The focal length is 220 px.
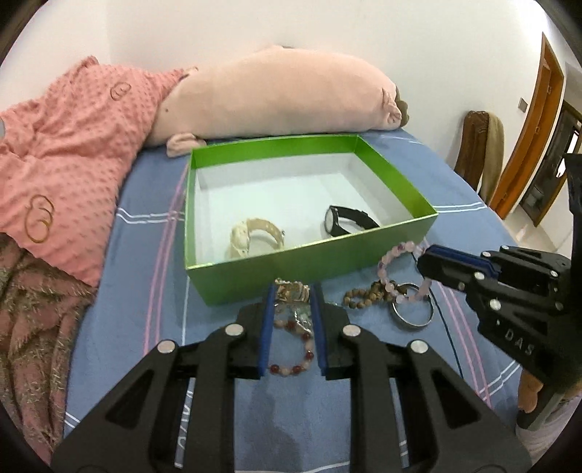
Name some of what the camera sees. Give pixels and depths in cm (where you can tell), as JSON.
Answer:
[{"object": "metal ring", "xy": [412, 311]}, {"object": "cream watch", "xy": [254, 237]}, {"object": "red bead bracelet", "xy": [293, 349]}, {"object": "bed", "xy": [138, 290], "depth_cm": 20.6}, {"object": "brown bead string", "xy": [363, 296]}, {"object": "green box", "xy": [312, 269], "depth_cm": 21.2}]

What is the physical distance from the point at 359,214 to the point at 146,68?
2.356 ft

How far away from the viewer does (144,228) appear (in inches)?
10.62

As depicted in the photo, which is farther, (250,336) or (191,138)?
(191,138)

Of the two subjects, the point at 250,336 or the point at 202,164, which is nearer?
the point at 250,336

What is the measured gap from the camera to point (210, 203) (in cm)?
31.0

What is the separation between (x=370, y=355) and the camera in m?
0.063

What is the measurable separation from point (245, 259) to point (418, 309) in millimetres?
201

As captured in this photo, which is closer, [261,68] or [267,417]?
[267,417]

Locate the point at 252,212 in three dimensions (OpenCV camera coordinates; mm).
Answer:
(-53, -26, 304)

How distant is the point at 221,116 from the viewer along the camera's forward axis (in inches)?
15.73

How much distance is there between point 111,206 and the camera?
25.8cm

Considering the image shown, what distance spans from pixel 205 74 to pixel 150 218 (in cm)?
36.4

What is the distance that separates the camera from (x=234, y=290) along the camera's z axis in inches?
7.79

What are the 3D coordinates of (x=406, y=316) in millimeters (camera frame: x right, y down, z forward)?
(129, 95, 212)

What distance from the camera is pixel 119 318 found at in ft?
0.584

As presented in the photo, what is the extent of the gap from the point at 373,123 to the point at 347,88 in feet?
0.423

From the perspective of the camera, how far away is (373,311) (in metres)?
0.217
